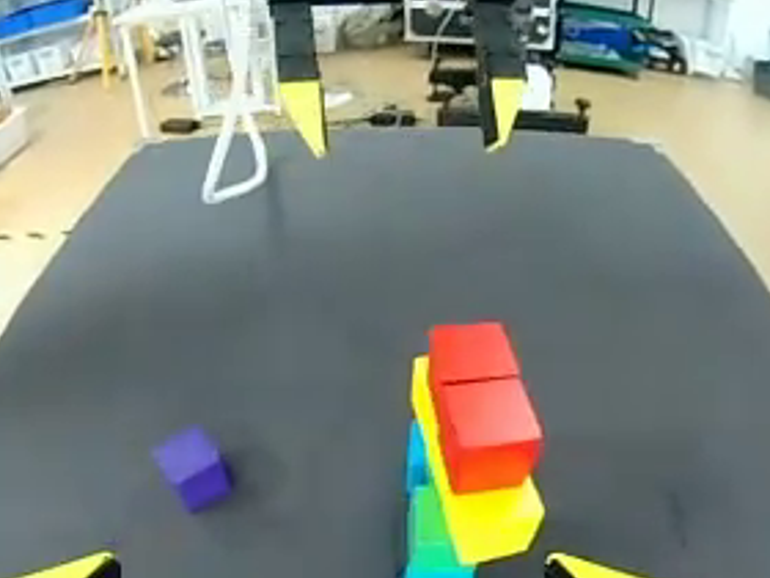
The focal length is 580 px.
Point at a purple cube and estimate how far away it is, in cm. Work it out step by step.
Position in the image: (196, 466)
Endpoints: (177, 433), (213, 504)
Size in pixels = sqrt((213 - 177)^2 + (504 - 433)^2) = 80 px
Real size ≈ 4.4 cm
Distance = focal length * real size / size in pixels = 580 * 4.4 / 80 = 31.9 cm
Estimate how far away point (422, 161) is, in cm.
60.4
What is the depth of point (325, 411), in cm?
36.2
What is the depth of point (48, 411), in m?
0.368
